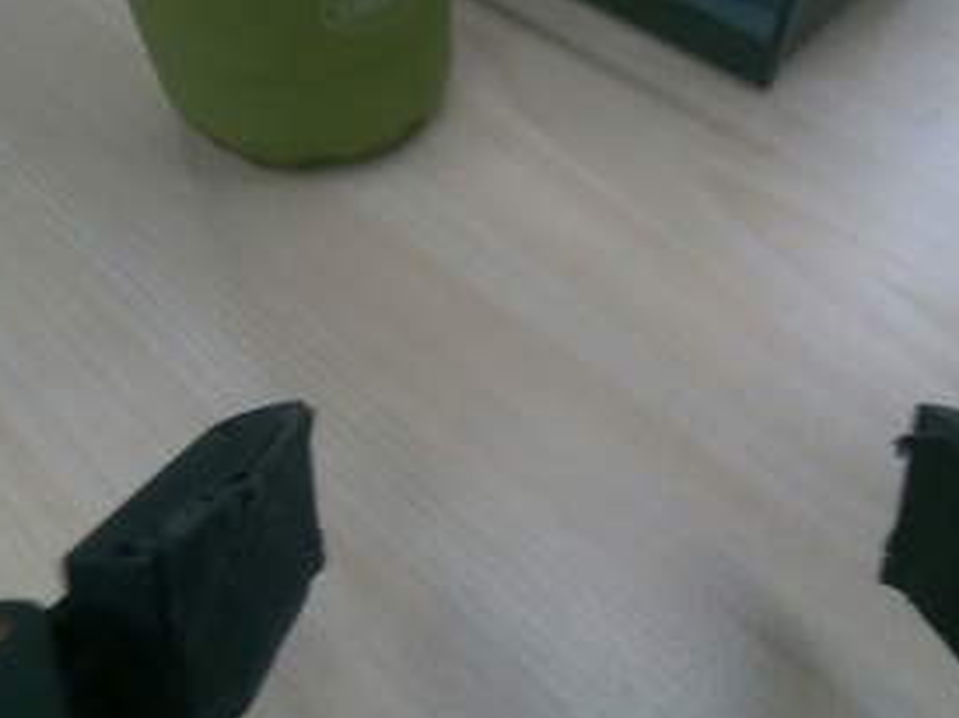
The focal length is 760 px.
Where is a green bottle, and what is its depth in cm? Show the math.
Pixel: (302, 54)
Endpoints: (155, 66), (446, 66)
Size in pixels = 446 - 155 = 291 px
Actual size ~ 6.3 cm
Distance from the camera = focal length * actual size / size in pixels = 760 * 6.3 / 291 = 16.5 cm
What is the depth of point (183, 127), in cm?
18.6
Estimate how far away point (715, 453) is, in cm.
13.9
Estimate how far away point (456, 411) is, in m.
0.142
